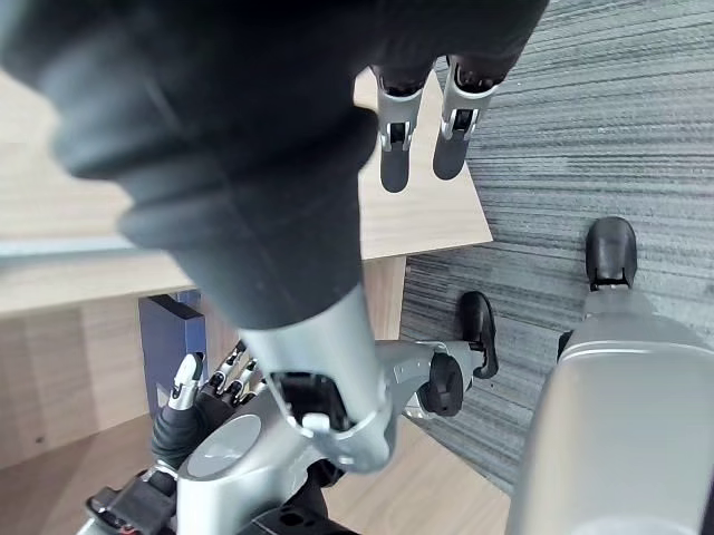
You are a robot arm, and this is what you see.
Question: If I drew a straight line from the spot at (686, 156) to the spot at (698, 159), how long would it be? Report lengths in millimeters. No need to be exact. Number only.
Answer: 16

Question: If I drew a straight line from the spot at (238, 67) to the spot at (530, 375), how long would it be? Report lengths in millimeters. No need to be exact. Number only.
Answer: 785

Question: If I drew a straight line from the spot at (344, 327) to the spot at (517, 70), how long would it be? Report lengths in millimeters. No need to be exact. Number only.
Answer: 736

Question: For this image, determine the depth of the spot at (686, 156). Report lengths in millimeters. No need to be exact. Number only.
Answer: 487

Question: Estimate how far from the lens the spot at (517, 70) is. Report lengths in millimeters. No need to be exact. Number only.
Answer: 624

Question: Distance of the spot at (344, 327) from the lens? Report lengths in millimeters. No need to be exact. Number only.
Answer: 95

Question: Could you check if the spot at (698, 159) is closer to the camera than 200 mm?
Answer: No.

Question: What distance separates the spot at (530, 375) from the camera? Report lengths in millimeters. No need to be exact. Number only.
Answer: 689

